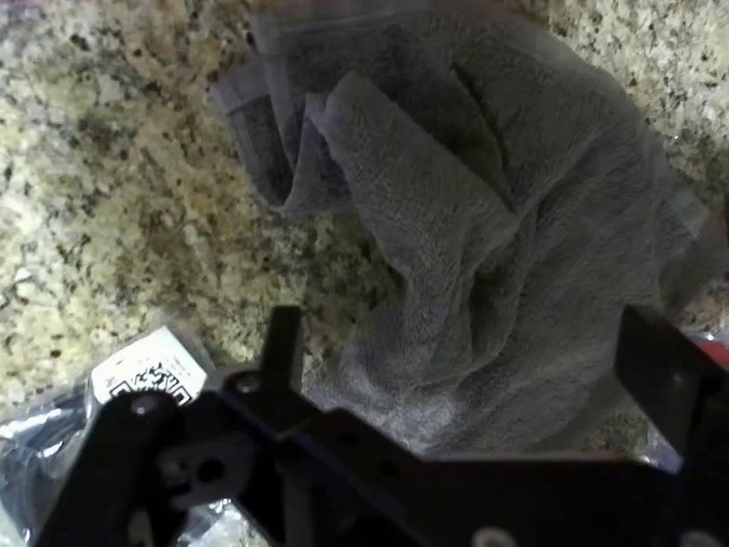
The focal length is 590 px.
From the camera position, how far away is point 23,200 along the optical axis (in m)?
0.293

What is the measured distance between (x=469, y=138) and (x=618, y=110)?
0.092 m

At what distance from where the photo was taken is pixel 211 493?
115mm

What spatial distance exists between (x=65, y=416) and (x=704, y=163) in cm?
43.4

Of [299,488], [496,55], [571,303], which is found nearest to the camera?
[299,488]

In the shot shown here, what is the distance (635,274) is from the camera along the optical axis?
1.300 feet

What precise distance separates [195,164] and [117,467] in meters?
0.244

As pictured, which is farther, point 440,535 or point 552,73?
point 552,73

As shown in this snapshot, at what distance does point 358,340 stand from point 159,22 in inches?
7.87

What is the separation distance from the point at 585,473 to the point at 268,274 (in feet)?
0.881

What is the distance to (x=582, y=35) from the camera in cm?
35.4

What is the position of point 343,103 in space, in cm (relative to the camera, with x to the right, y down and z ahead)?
(-1.0, -7.8, 26.9)

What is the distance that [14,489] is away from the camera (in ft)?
1.045

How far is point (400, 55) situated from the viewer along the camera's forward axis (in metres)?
0.300

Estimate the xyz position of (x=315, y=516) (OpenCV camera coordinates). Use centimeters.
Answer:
(-0.8, 4.1, 10.0)

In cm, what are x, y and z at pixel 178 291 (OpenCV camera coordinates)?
(-10.6, 1.0, 33.1)

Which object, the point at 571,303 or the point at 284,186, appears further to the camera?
the point at 571,303

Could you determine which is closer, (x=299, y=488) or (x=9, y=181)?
(x=299, y=488)

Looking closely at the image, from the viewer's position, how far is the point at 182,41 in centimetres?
29.1

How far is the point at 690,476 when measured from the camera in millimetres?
81

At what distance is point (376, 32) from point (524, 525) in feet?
0.895

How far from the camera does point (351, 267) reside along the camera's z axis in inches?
14.13

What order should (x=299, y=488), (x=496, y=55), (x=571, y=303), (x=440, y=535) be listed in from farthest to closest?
(x=571, y=303)
(x=496, y=55)
(x=299, y=488)
(x=440, y=535)
